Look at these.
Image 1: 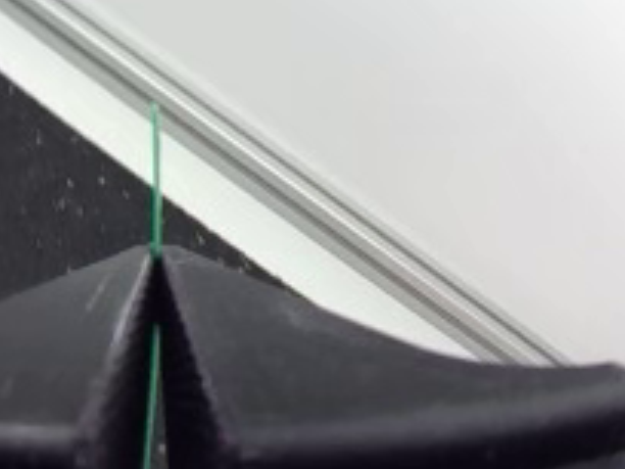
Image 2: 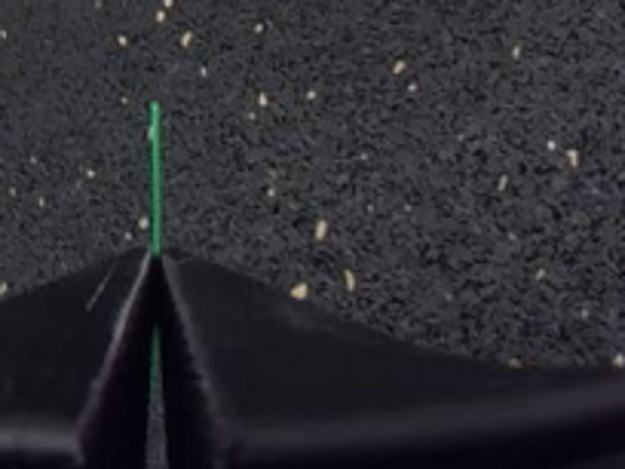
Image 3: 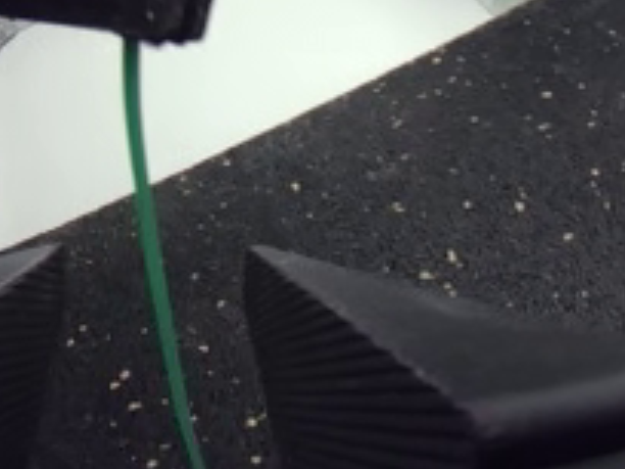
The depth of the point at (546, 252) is 373 mm.
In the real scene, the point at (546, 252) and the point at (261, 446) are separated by 180 mm, point to point.
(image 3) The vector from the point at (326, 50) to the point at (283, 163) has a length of 130 mm.
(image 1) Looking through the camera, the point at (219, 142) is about 642 mm away.
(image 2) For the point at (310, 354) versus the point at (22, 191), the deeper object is the point at (22, 191).
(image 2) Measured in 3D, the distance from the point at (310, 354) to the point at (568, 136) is 147 mm.
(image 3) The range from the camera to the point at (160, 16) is 109 mm.
